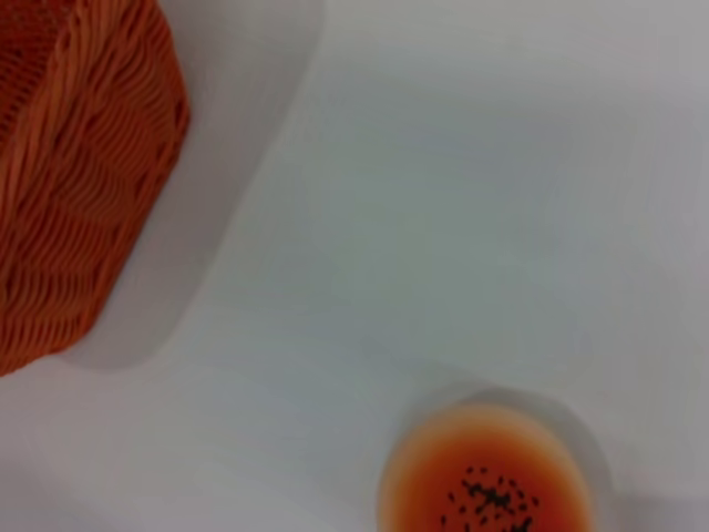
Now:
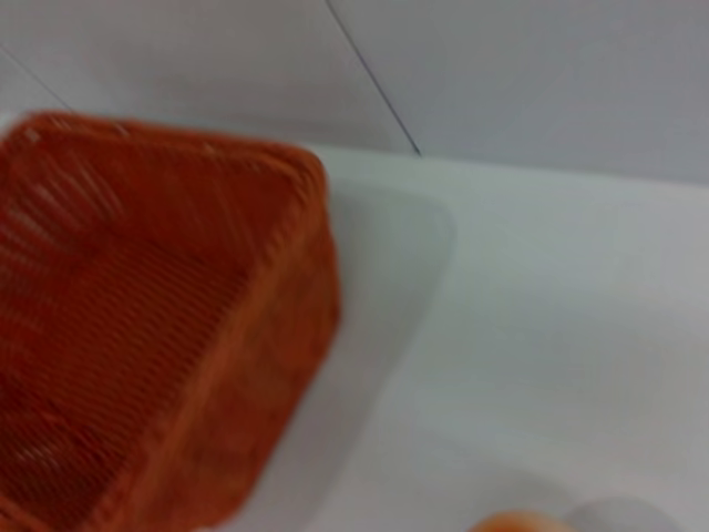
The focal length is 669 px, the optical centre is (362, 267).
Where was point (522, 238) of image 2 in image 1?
[400, 18]
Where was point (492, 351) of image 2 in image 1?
[367, 153]
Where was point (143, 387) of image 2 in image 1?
out of view
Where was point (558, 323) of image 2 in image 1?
[438, 116]
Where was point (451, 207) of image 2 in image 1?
out of view
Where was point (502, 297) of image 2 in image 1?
[378, 90]
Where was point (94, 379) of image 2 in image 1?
out of view
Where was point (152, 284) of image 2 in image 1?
out of view
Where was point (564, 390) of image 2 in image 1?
[442, 191]
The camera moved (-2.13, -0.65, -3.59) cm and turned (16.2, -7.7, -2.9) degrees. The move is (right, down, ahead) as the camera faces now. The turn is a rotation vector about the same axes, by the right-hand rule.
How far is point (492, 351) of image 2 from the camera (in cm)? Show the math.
Same point in image 1: (367, 153)
Lens distortion: small
Without the rotation = (367, 153) rotated by (-16.2, 7.7, 2.9) degrees = (459, 346)
Shift in x = 459 - 492 = -33 px
Pixels from centre = 459 - 362 = 97 px
Depth = (focal length * move right - pixels from centre * move ahead) / shift = (669 * (-2.13) - 97 * (-3.59)) / (-33) = (-1424.97 - (-348.23)) / (-33) = -1076.74 / (-33) = 32.6 cm
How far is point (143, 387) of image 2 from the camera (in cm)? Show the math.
Same point in image 1: out of view, so can't triangulate
Depth by eye ≈ 41.4 cm
